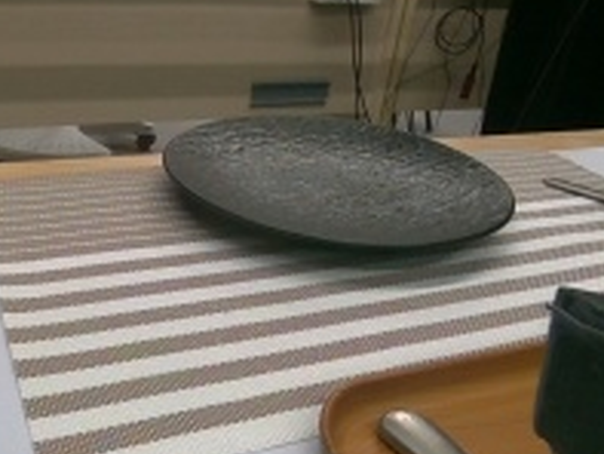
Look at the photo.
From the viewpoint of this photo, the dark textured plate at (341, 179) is 17.7 in away.
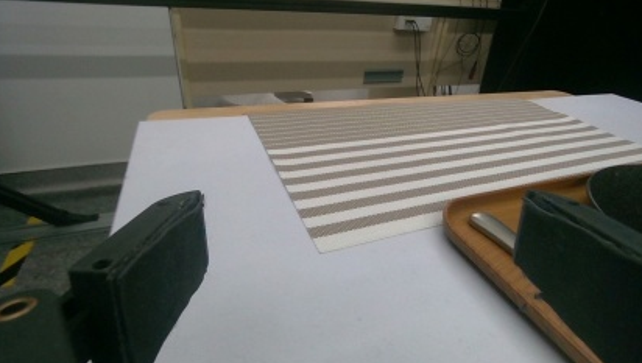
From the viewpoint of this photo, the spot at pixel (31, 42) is 42.6 in away.
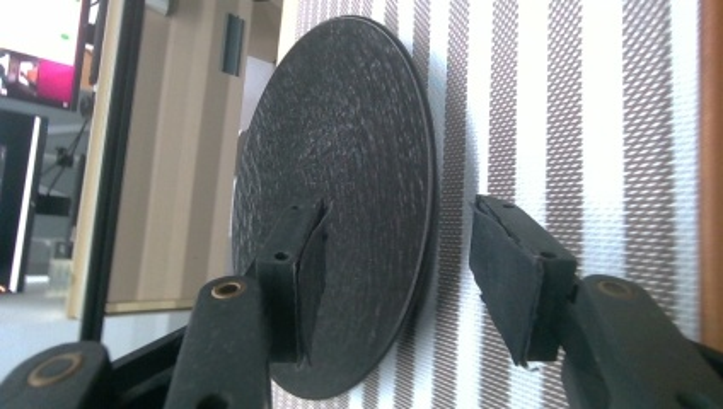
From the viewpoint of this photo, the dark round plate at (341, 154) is 8.2 in away.
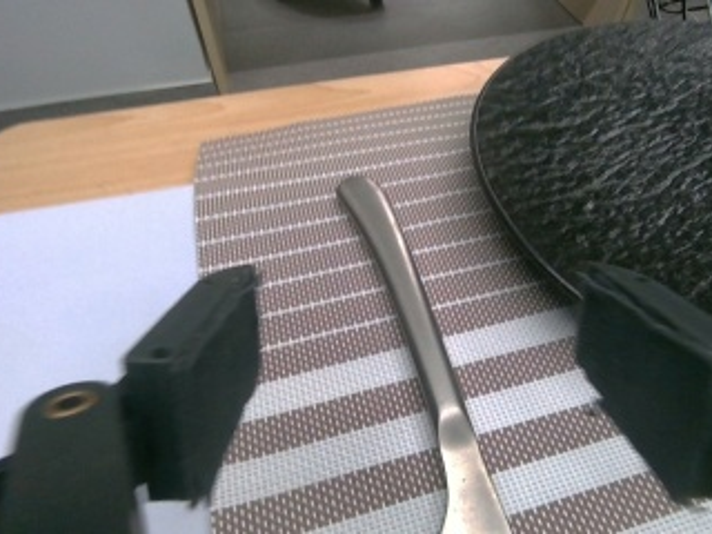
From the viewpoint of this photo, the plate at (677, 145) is 8.0 in away.
